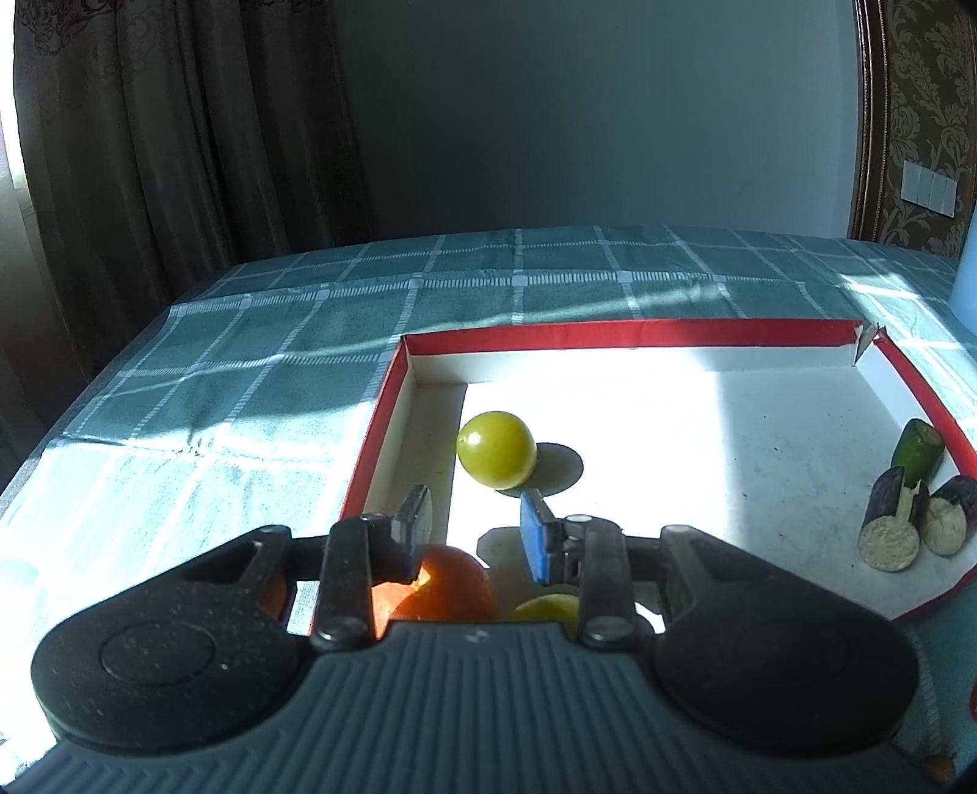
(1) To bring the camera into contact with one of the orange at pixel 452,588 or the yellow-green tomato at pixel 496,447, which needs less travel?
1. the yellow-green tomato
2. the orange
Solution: 2. the orange
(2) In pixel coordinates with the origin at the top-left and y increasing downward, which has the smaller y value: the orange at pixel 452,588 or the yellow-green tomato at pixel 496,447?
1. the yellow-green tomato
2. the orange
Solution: 1. the yellow-green tomato
